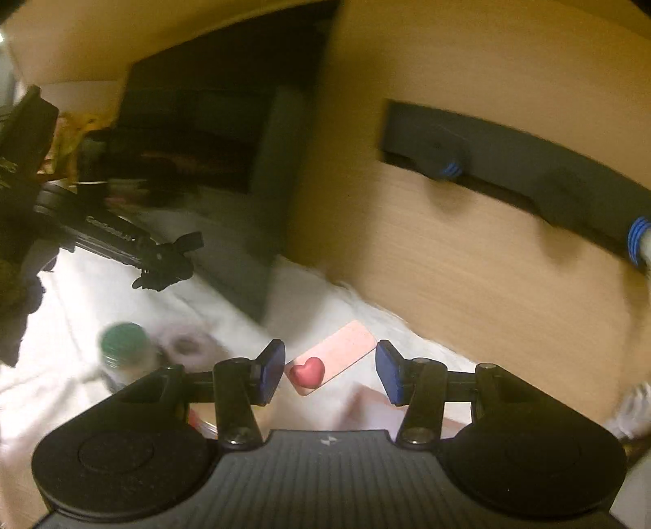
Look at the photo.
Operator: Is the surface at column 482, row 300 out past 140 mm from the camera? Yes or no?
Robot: yes
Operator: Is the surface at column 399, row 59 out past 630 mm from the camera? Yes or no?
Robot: no
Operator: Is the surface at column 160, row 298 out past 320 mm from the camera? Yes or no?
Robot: yes
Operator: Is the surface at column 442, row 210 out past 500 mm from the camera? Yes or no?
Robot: no
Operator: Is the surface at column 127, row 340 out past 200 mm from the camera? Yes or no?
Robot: yes
